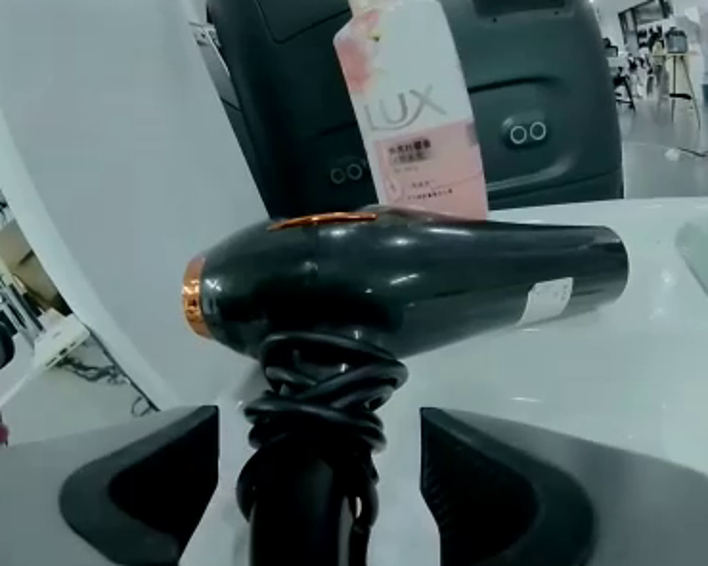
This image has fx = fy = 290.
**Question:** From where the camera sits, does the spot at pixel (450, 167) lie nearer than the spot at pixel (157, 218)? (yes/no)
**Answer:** yes

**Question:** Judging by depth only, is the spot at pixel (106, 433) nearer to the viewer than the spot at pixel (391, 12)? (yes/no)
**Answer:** yes

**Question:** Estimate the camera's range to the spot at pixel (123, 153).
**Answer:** 20 centimeters

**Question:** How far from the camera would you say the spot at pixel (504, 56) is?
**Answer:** 25 centimeters

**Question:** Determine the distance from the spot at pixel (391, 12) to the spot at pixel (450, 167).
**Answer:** 9 centimeters

